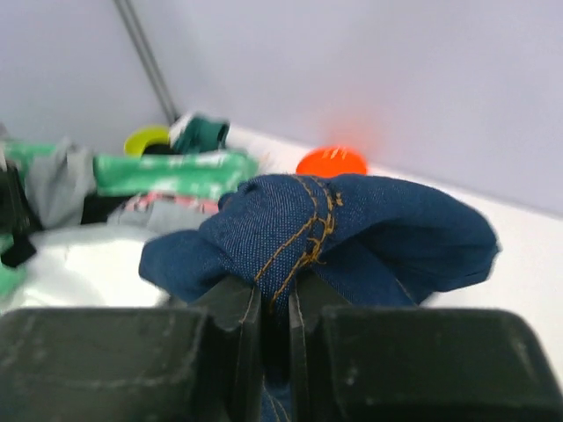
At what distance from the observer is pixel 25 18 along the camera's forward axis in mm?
614

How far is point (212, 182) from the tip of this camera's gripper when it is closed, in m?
0.50

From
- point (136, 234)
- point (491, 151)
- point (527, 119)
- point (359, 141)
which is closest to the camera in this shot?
point (136, 234)

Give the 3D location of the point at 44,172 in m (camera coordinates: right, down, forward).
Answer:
(-0.336, -0.053, 0.480)

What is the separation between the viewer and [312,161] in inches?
29.89

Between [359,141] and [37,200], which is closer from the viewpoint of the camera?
[37,200]

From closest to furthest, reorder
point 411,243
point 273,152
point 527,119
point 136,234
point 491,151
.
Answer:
point 411,243 → point 136,234 → point 527,119 → point 491,151 → point 273,152

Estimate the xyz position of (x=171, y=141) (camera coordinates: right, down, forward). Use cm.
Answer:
(-28.1, -17.6, 87.0)

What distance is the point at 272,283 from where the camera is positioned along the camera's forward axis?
0.09 metres

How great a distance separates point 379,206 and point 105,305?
445mm

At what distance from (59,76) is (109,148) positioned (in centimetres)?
19.4

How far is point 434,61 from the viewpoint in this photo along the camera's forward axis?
525mm

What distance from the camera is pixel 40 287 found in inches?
17.56

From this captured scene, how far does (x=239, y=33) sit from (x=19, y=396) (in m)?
0.74

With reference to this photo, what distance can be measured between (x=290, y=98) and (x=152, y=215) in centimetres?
39.3

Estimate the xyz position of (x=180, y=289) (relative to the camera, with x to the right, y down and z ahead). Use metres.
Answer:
(-0.034, 0.027, 0.116)

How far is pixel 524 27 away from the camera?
1.436 feet

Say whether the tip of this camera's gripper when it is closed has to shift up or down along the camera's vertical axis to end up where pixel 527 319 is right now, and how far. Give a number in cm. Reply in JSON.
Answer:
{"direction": "down", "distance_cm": 14.4}

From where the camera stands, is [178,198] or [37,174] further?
[178,198]

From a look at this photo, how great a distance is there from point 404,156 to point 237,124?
0.42 m

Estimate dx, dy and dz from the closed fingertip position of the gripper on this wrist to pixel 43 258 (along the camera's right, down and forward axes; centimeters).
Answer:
(-32.2, 4.8, 31.4)

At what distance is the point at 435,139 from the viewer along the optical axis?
0.62 metres

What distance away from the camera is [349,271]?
11.7cm

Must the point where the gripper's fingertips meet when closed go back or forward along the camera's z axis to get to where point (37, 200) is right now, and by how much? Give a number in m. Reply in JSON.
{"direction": "forward", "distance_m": 0.327}

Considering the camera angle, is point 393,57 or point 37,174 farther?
point 393,57

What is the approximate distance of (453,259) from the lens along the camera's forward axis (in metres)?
0.14

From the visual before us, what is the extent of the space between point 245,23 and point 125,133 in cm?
42.7
